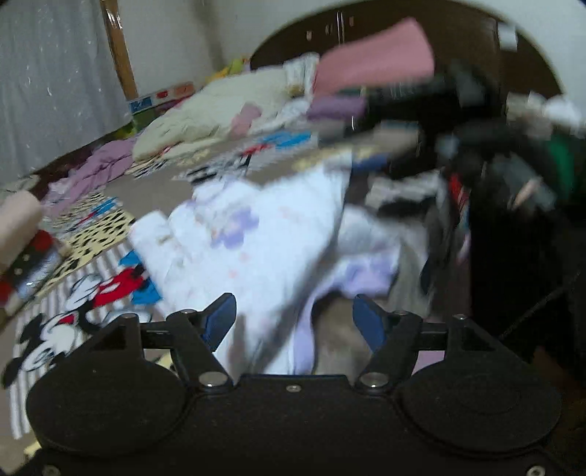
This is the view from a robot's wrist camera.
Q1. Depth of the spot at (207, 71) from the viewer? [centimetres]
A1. It's roughly 180.1 centimetres from the lens.

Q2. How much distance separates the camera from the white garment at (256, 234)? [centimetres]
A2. Roughly 23.6 centimetres from the viewpoint.

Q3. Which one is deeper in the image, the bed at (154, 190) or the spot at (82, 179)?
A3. The spot at (82, 179).

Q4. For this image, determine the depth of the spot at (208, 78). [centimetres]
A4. Around 171.5 centimetres.

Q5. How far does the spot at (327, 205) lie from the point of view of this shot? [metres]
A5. Estimated at 0.238 metres.

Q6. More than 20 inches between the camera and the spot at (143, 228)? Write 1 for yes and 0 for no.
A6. 0

